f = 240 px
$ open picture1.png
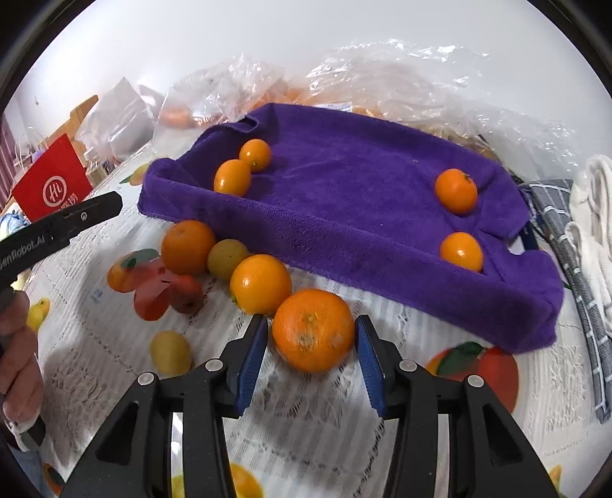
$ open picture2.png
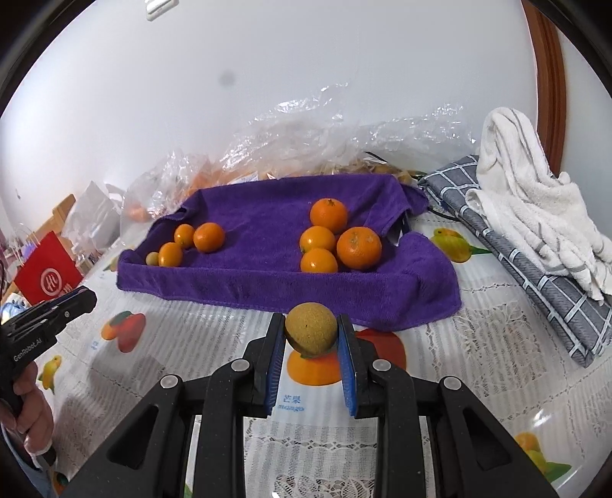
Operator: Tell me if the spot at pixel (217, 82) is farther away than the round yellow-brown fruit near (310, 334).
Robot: Yes.
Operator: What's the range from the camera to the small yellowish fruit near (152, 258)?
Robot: Roughly 9.9 in.
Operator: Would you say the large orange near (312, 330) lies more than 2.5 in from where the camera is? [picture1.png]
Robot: Yes.
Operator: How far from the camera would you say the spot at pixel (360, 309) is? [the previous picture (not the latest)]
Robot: It's 5.4 in away.
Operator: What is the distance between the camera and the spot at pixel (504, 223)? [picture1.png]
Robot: Looks like 6.3 in.
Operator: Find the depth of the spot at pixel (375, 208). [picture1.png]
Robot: Roughly 7.3 in from the viewpoint.
